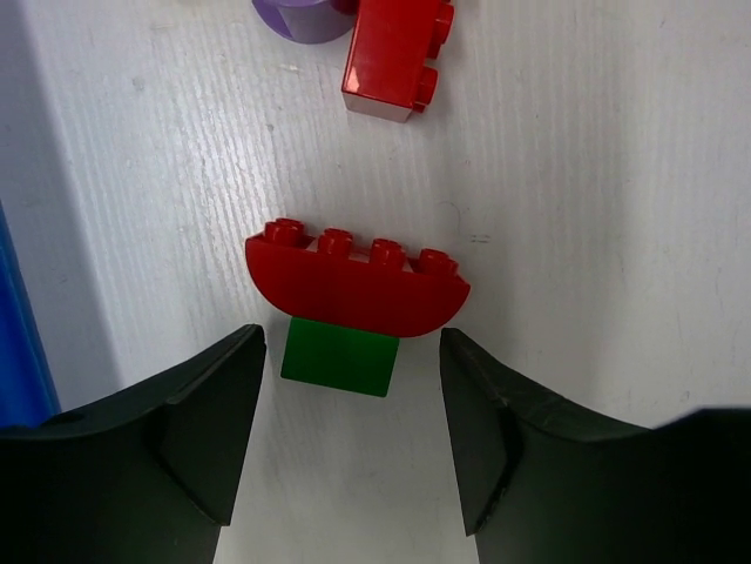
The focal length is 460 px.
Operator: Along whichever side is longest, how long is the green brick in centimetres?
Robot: About 3.2 cm.
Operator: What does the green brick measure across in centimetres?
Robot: About 1.9 cm, judging by the image.
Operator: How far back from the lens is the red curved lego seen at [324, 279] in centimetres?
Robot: About 13.0 cm.
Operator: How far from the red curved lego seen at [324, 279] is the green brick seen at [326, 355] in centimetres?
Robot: Around 2.3 cm, point to point.
